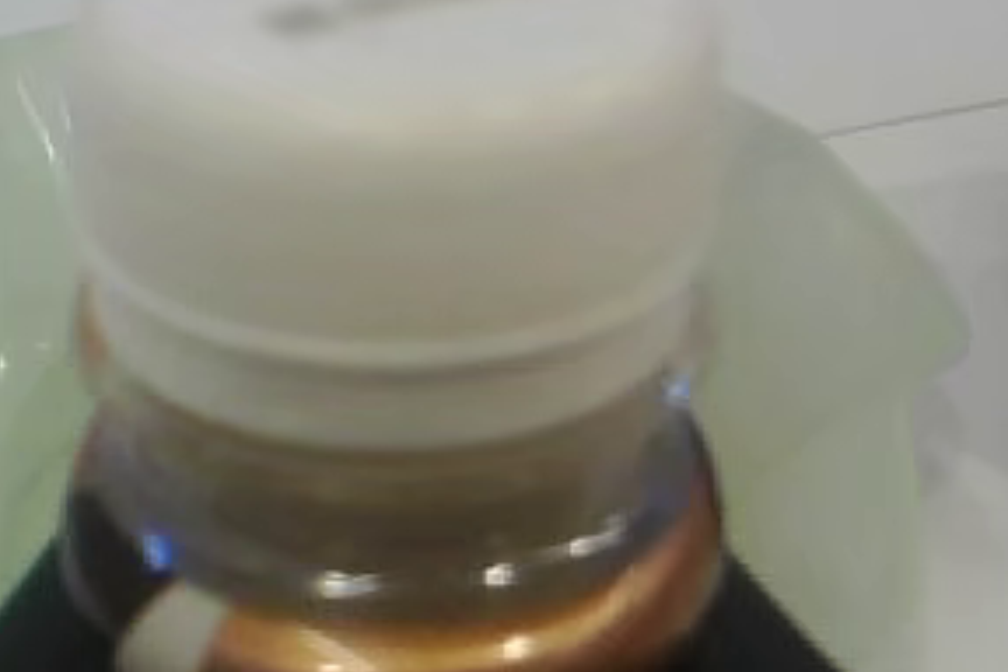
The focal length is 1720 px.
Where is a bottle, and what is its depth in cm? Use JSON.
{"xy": [390, 544], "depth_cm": 8.3}
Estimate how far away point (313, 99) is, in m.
0.07
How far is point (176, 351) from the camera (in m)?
0.08
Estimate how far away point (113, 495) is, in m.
0.09
